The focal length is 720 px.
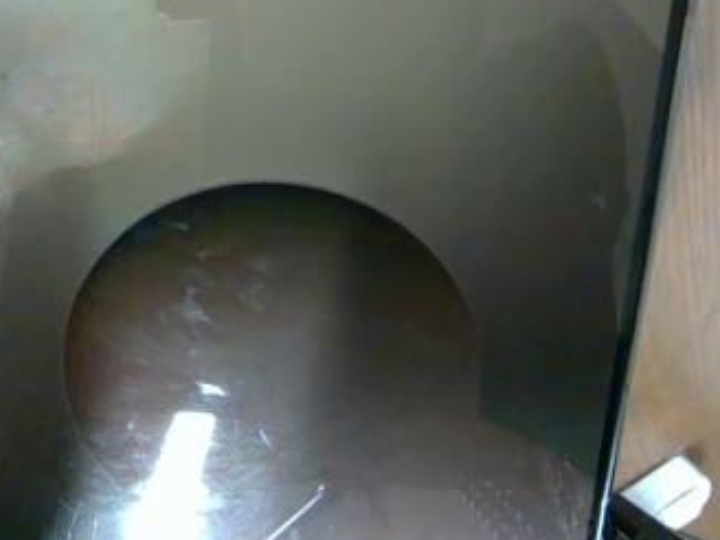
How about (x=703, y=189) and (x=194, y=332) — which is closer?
(x=194, y=332)

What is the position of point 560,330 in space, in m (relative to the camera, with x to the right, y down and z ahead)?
(0.022, 0.007, 0.084)

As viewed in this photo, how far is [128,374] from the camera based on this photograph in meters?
0.080

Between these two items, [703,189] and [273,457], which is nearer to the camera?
[273,457]

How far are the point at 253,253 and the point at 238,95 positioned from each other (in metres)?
0.017

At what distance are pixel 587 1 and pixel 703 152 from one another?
1.039 feet

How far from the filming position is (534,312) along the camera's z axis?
0.083 meters

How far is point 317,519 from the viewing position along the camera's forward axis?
0.090m

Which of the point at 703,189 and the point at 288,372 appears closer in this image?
the point at 288,372

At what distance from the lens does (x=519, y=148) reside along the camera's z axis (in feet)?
0.248

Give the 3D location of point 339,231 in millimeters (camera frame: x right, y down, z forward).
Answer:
(-2, -4, 77)

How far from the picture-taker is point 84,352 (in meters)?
0.078

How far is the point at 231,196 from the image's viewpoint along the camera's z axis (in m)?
0.074

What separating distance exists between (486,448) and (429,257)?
0.086 feet

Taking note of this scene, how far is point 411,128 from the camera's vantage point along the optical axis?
7.3 cm

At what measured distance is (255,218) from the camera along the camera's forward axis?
0.075 metres

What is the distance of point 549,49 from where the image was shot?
0.072 m

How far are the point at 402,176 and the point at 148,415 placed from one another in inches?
1.60

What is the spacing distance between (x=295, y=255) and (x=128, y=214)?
0.018 metres

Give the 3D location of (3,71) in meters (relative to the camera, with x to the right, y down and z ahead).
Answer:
(-0.035, -0.019, 0.066)
